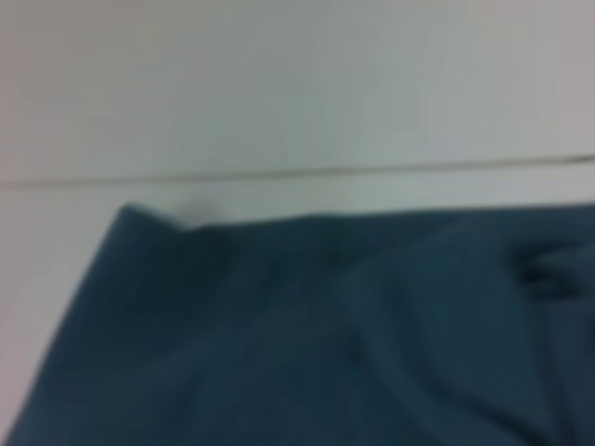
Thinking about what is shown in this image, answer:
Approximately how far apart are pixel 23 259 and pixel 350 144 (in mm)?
193

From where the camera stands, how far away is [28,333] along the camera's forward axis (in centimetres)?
34.0

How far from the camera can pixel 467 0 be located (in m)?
0.375

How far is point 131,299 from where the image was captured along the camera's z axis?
319mm

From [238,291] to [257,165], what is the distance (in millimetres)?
79

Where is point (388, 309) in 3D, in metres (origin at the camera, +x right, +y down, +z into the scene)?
(0.038, 0.036, 0.279)

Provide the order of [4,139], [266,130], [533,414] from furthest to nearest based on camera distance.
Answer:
[4,139] → [266,130] → [533,414]

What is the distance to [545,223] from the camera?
0.918 ft

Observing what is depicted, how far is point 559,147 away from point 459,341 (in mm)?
103

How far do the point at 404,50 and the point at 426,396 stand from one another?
19.8 cm

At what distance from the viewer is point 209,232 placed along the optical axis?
0.334 metres

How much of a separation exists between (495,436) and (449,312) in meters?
0.051

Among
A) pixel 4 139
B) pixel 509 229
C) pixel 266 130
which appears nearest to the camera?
pixel 509 229

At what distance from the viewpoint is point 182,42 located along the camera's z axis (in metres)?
0.446

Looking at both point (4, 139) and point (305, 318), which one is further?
point (4, 139)

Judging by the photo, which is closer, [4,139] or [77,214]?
[77,214]

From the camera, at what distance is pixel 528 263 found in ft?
0.893

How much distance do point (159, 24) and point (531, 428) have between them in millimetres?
359

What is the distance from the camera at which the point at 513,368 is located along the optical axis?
0.249 metres

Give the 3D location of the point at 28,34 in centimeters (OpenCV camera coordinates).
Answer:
(-21.0, -14.7, 52.2)

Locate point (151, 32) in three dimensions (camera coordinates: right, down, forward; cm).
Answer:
(-10.1, -13.2, 46.5)

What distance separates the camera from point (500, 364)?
0.251 m
